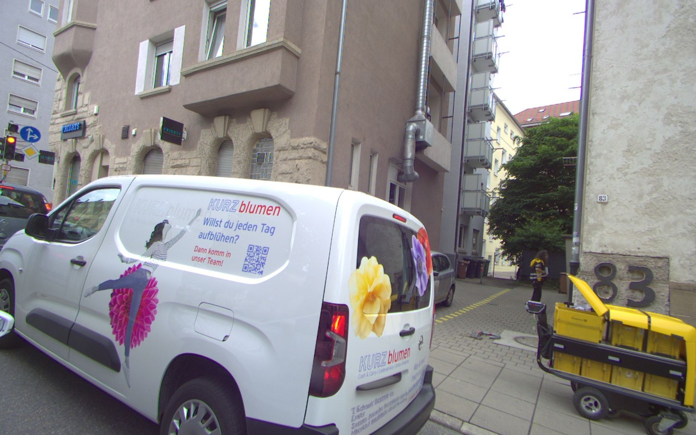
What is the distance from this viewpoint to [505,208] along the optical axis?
21.8 metres

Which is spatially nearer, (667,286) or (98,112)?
(667,286)

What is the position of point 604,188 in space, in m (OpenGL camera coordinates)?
(3.61, 0.53, -5.05)

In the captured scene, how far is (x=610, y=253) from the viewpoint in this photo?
16.1 feet

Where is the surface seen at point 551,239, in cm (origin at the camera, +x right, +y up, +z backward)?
(995, -55, -1764)

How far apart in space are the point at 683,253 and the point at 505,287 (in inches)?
460

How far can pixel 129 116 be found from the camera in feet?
40.1

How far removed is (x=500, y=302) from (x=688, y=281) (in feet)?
23.1

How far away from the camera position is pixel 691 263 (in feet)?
14.8

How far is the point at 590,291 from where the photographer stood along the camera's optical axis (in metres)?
4.08

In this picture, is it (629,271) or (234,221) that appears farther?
(629,271)

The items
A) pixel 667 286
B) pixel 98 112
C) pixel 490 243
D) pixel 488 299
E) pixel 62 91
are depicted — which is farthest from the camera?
pixel 490 243

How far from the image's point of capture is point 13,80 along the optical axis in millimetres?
28223

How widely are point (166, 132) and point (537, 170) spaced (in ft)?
67.2

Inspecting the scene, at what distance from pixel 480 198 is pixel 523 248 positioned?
6168 mm

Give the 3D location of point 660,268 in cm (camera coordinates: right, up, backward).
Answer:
(400, -51, -460)

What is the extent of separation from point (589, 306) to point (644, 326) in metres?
0.53

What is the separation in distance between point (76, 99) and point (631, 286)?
19753 millimetres

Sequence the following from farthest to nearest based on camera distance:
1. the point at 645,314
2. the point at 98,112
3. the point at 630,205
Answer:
the point at 98,112 > the point at 630,205 > the point at 645,314

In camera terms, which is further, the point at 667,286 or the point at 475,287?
the point at 475,287

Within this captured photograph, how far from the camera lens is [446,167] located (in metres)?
14.3

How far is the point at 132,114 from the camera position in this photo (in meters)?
12.2

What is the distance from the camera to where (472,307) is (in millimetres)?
9591
